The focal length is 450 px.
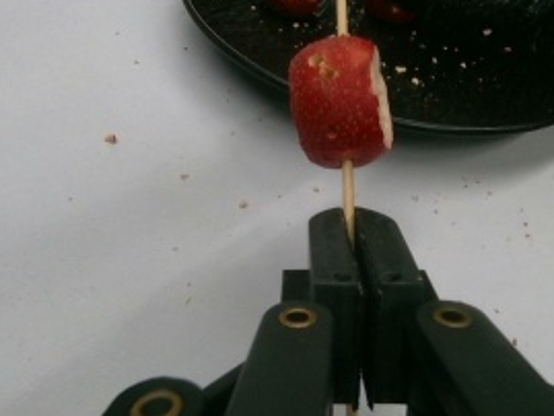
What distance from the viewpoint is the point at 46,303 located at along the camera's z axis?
0.128m

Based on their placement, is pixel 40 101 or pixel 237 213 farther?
pixel 40 101

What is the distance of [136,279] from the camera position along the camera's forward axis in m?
0.134

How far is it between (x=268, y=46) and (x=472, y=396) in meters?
0.164

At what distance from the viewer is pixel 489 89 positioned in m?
0.188

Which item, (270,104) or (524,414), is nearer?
(524,414)

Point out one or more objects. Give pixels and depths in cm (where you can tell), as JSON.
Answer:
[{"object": "thin wooden skewer", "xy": [347, 186]}, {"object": "black round plate", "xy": [505, 54], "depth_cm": 21.0}]

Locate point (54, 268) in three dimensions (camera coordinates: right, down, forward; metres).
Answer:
(-0.065, 0.018, 0.135)

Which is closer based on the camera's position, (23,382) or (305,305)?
(305,305)

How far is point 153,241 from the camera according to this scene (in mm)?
143

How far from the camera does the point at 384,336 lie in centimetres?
7.4

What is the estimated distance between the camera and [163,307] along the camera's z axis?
0.425 ft

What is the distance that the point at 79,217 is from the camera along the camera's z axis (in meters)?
0.146

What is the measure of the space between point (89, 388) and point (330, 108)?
0.301 ft

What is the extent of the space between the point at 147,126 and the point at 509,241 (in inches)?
5.53

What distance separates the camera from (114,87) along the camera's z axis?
7.33 inches

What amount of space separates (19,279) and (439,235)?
0.436 ft

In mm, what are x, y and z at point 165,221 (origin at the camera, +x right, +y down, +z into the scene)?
(-36, 4, 148)
